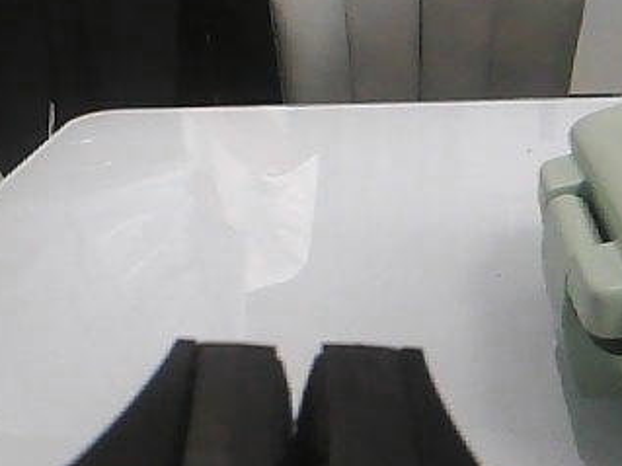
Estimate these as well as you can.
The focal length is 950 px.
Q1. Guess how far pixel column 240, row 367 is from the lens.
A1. Its depth is about 11.0 centimeters.

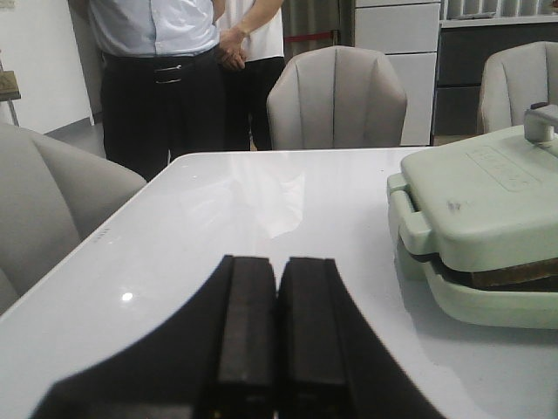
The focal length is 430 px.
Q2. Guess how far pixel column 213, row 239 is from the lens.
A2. Its depth is about 57.8 centimeters.

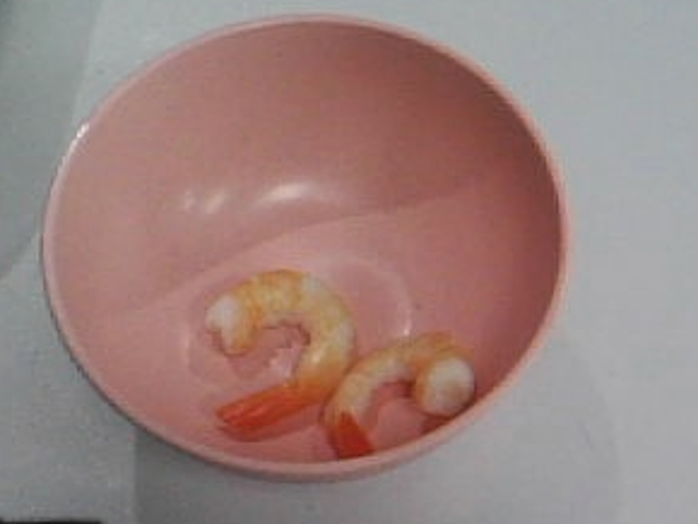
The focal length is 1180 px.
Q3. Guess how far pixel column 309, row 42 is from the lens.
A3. Its depth is about 33.6 centimeters.

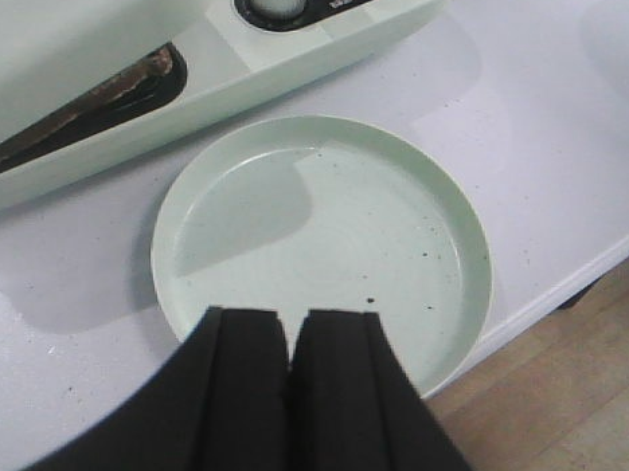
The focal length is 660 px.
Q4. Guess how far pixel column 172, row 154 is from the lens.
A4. Its depth is about 39.9 centimeters.

